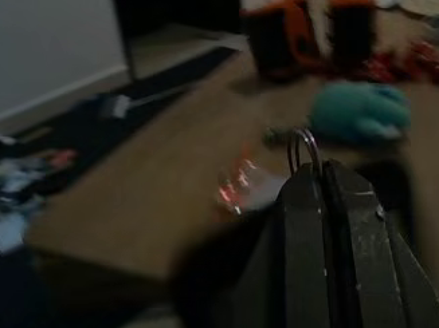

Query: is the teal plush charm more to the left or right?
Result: Right
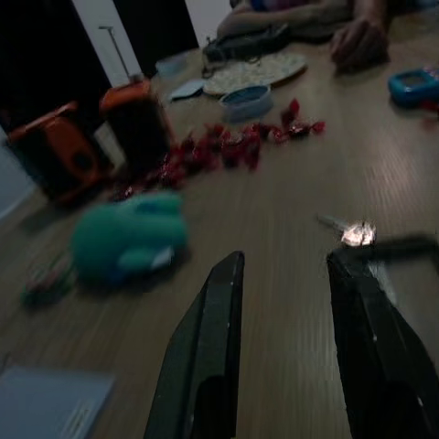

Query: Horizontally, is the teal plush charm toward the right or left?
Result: Left
